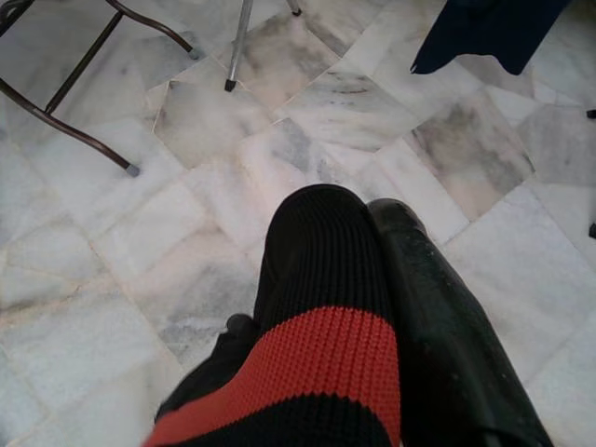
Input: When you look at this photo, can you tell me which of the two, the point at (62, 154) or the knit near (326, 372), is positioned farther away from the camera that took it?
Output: the point at (62, 154)
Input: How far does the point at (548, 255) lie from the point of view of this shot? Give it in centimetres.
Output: 92.9 cm
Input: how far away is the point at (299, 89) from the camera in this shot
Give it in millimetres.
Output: 1127 mm
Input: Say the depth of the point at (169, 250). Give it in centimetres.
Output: 85.6 cm
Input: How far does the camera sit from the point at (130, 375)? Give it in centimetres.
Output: 73.0 cm
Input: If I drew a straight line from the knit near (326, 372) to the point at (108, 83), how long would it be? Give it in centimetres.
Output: 122.8 cm
